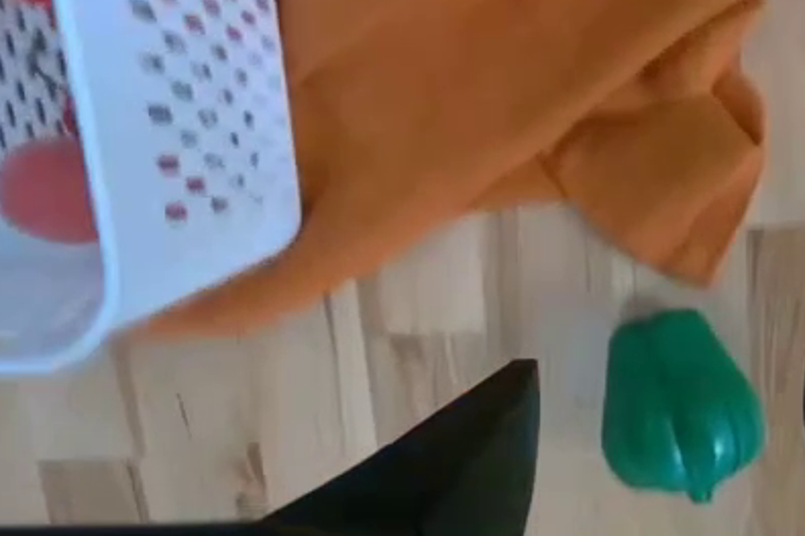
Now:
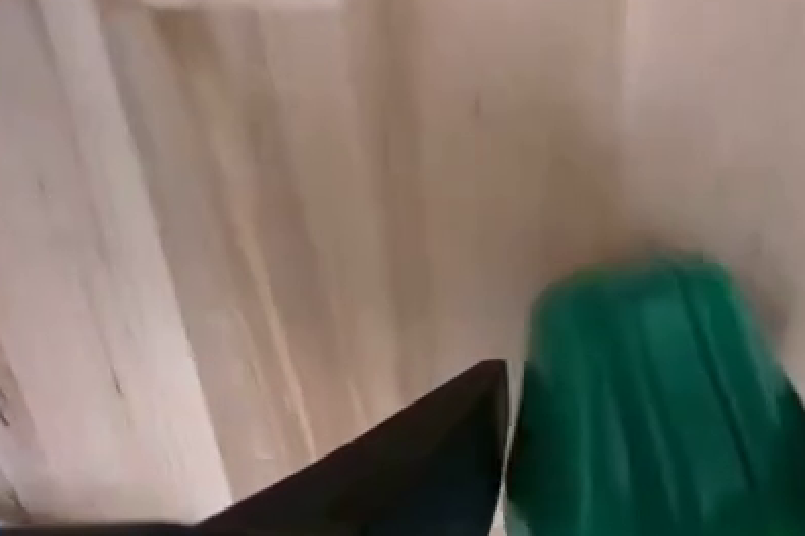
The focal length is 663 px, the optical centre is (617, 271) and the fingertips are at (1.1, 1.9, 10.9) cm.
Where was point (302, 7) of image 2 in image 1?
[465, 332]
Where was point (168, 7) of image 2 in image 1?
[400, 333]
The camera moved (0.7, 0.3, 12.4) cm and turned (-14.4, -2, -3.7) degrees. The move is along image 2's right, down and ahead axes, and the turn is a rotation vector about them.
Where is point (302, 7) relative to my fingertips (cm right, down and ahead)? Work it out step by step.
In image 1: (465, 332)
Lens distortion: small
With the camera's turn undone = (465, 332) rotated by (14.4, 2, 3.7) degrees = (490, 155)
Parallax in x = 490 − 302 = 188 px
Pixels from centre = 490 − 617 = -127 px
Depth = (focal length × move right − pixels from centre × move ahead) / parallax = (663 × 0.7 − (-127) × 12.4) / 188 = (464.1 − (-1574.8)) / 188 = 2038.9 / 188 = 10.8 cm
Right of the camera = (x − centre x) × depth / focal length = (302 − 617) × 10.8 / 663 = -5.1 cm
Down from the camera = (y − centre y) × depth / focal length = (7 − 271) × 10.8 / 663 = -4.3 cm
From the fingertips = (right, down, depth) − fingertips = (-5.1, -4.3, 10.8) − (1.1, 1.9, 10.9) = (-6.2, -6.2, -0.1) cm
Would closing now pinch that exact spot? no
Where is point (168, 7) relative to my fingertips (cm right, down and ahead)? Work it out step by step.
In image 1: (400, 333)
Lens distortion: small
With the camera's turn undone = (400, 333) rotated by (14.4, 2, 3.7) degrees = (425, 152)
Parallax in x = 425 − 168 = 257 px
Pixels from centre = 425 − 617 = -192 px
Depth = (focal length × move right − pixels from centre × move ahead) / parallax = (663 × 0.7 − (-192) × 12.4) / 257 = (464.1 − (-2380.8)) / 257 = 2844.9 / 257 = 11.1 cm
Right of the camera = (x − centre x) × depth / focal length = (168 − 617) × 11.1 / 663 = -7.5 cm
Down from the camera = (y − centre y) × depth / focal length = (7 − 271) × 11.1 / 663 = -4.4 cm
From the fingertips = (right, down, depth) − fingertips = (-7.5, -4.4, 11.1) − (1.1, 1.9, 10.9) = (-8.6, -6.3, 0.2) cm
Would closing now pinch that exact spot? no
